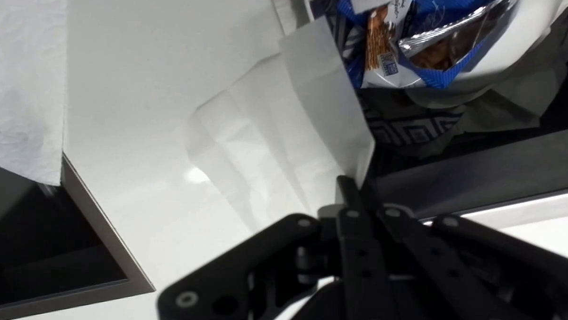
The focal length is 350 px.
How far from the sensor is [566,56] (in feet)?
1.216

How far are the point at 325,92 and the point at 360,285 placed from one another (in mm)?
117

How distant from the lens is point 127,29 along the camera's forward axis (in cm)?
20.8

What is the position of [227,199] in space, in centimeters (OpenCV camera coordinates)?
(-4.0, 2.8, 24.8)

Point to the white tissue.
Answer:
(316, 104)

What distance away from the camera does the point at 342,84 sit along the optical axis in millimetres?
177

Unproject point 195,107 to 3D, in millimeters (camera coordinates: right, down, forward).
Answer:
(-57, -33, 222)

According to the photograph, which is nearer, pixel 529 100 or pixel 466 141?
pixel 529 100

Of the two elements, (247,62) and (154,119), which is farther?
(154,119)

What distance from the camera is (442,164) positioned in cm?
28.0

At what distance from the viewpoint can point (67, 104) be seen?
9.36 inches

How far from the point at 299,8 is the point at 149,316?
0.163 m

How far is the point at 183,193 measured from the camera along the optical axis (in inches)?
10.00

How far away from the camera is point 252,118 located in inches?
8.47

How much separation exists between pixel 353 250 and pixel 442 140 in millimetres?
390

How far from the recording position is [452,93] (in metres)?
0.365

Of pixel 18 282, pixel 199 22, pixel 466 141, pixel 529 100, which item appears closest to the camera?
pixel 199 22

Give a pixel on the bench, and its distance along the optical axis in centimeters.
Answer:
(154, 114), 23.0 centimeters

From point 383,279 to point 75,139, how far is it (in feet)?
0.796
